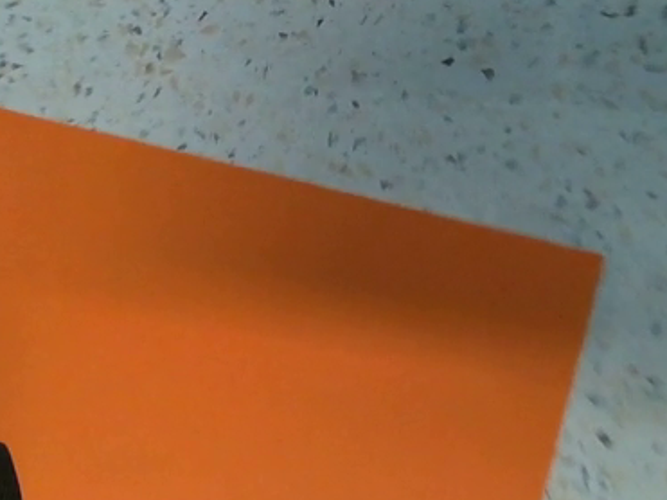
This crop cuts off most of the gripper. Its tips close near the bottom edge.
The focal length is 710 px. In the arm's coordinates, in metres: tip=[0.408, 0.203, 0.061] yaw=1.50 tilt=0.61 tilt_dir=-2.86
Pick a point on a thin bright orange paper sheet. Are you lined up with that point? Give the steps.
Thin bright orange paper sheet: at (274, 398)
Spot straight below the gripper: (413, 415)
Error right in the picture ≈ -0.029 m
Error up in the picture ≈ 0.003 m
Picture right, in the arm's axes = (cos(yaw), sin(yaw)) = (cos(1.50), sin(1.50)) = (0.071, 0.997)
Picture up, in the arm's axes = (-sin(yaw), cos(yaw)) = (-0.997, 0.071)
Move = error right * picture right + error up * picture up = -0.029 * (0.071, 0.997) + 0.003 * (-0.997, 0.071) = (-0.005, -0.029) m
Goal = tip + move = (0.408, 0.203) + (-0.005, -0.029) = (0.403, 0.174) m
Length of the move = sqrt((-0.005)^2 + (-0.029)^2) = 0.029 m
Lined up (within 0.02 m)? 0.029 >= 0.02, so no
